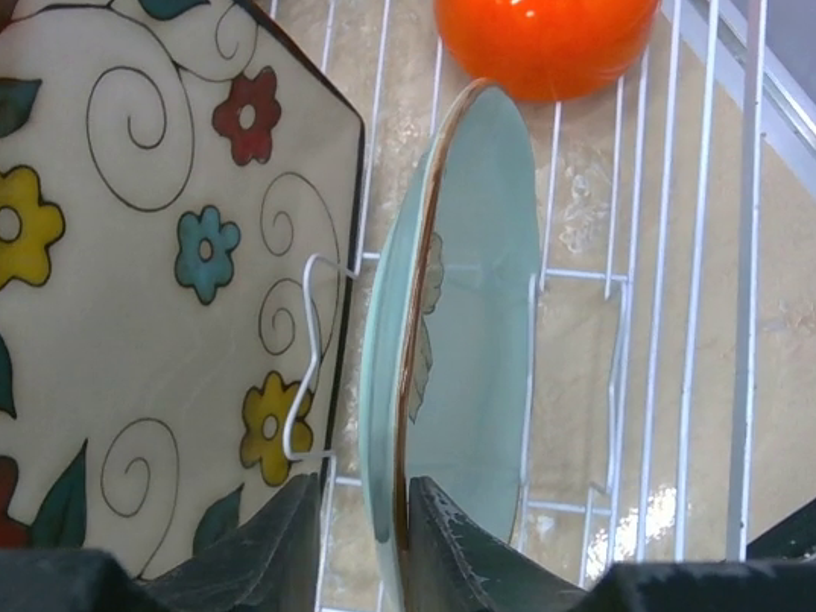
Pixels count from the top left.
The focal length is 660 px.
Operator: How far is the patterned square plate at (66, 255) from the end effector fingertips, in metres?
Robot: I estimate 0.11 metres.
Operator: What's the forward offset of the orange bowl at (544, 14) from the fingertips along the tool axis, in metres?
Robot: About 0.22 metres along the axis.
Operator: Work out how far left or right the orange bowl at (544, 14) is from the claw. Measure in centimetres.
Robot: 8 centimetres to the right, more or less.
